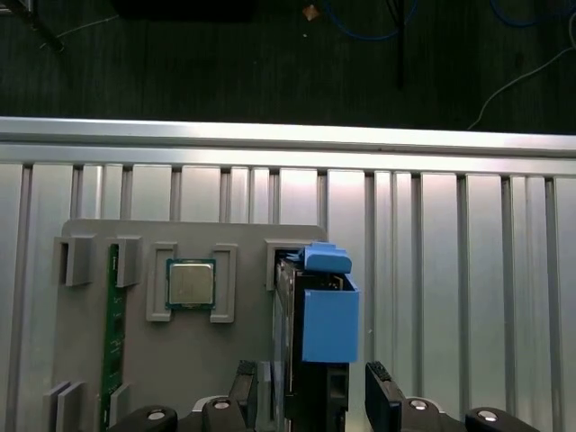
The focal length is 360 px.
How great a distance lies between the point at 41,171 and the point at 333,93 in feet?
3.117

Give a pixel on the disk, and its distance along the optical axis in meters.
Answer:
(315, 328), 0.128 meters

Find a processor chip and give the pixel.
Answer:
(190,283)

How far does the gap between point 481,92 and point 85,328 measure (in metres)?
1.269

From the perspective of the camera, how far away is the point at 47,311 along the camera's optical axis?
10.57 inches

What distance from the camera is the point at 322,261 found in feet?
0.410

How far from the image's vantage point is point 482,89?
1140 millimetres

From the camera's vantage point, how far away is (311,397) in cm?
13.1

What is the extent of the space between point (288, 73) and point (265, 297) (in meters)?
0.961

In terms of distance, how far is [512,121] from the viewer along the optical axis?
1.137 m

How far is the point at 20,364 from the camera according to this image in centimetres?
26.5

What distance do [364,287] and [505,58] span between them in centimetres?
123.9

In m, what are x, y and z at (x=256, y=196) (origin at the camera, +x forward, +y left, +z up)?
(0.287, 0.026, 0.019)

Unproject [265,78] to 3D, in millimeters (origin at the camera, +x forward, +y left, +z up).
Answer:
(1082, 71, 430)

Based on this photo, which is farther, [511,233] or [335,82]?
[335,82]

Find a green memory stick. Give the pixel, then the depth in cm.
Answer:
(113, 334), 25.0 cm

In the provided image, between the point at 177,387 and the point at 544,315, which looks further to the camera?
the point at 544,315

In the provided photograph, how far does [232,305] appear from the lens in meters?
0.266

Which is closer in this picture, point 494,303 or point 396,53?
point 494,303

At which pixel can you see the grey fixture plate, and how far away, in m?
(198,349), 0.269 m

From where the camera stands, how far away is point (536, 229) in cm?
30.1
